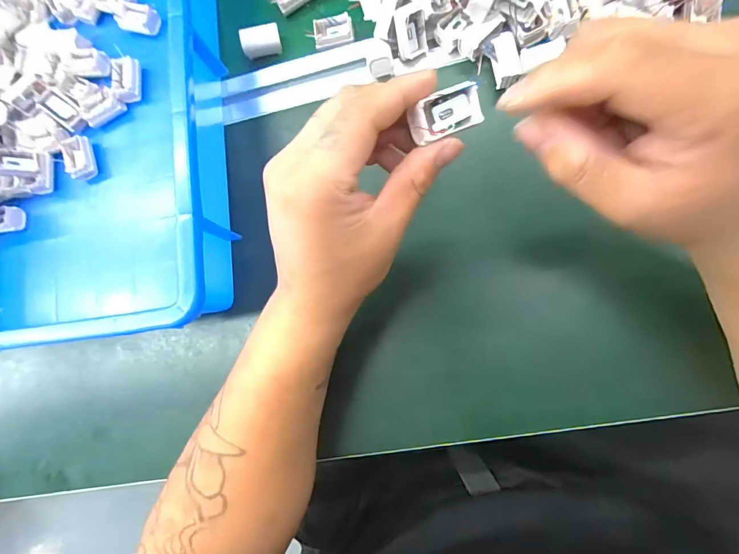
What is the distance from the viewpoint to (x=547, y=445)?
13.49 inches

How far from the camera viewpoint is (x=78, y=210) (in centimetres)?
35.0

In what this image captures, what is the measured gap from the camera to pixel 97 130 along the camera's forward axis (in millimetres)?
346

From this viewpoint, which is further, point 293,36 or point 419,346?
point 293,36

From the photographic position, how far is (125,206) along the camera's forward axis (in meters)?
0.349

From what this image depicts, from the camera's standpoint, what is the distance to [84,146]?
34.3 centimetres

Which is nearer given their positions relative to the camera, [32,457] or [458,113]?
[458,113]

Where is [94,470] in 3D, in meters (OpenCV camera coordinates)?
(-0.243, 0.171, 0.339)

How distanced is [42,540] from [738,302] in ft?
7.652

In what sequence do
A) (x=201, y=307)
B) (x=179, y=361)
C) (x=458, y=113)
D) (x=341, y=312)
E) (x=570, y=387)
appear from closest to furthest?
(x=458, y=113)
(x=341, y=312)
(x=201, y=307)
(x=570, y=387)
(x=179, y=361)

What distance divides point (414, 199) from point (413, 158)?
2.0 centimetres

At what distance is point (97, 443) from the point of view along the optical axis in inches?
13.71

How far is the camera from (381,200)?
7.67 inches

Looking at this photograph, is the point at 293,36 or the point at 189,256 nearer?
the point at 189,256

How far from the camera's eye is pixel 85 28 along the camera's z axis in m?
0.366

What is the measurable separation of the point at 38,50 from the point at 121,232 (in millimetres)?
190

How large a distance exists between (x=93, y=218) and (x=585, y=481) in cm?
49.0

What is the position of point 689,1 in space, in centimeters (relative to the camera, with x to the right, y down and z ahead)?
(22.4, -19.3, 26.8)

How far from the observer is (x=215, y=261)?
27.2 cm

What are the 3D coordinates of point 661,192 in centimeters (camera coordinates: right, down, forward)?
(11.9, -3.5, 15.6)

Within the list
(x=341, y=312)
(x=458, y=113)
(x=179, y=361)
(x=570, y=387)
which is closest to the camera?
(x=458, y=113)

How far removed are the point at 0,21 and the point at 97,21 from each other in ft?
0.269

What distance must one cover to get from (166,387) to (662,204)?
1.252ft
